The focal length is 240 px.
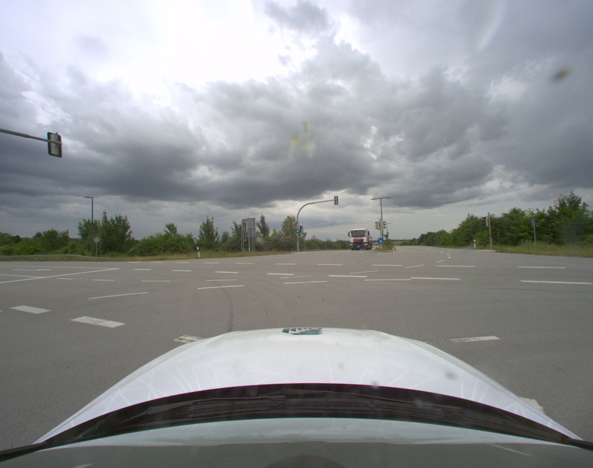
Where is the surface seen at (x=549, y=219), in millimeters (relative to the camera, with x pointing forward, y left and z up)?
(25084, -26231, 1478)

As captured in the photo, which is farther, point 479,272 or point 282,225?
point 282,225

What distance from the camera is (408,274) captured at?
919cm

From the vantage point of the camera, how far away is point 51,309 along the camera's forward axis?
6074mm

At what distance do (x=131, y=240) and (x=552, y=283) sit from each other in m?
40.6

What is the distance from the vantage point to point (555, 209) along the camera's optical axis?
24.6 meters

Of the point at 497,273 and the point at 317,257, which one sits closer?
the point at 497,273

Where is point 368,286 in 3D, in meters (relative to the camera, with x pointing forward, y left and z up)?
(7.22, -2.13, -1.55)

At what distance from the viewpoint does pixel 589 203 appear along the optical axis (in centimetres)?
2301

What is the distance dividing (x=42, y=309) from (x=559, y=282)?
13.6 meters

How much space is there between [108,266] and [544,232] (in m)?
39.2

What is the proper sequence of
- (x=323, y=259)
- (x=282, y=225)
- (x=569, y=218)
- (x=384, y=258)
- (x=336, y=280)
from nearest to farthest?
(x=336, y=280) < (x=384, y=258) < (x=323, y=259) < (x=569, y=218) < (x=282, y=225)

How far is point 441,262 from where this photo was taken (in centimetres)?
1245

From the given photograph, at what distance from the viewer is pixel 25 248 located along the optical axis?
42.0m

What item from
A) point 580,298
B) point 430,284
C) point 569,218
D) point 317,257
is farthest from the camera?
point 569,218

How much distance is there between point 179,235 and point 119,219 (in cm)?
828

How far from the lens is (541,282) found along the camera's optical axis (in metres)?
6.84

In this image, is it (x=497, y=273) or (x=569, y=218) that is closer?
(x=497, y=273)

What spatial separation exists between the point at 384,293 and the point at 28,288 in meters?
13.0

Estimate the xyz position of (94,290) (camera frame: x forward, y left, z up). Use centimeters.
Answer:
(833, 685, -188)

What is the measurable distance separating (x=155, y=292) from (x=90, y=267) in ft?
47.9

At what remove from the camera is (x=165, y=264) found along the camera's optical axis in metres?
17.8

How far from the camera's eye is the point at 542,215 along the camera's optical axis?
2555cm
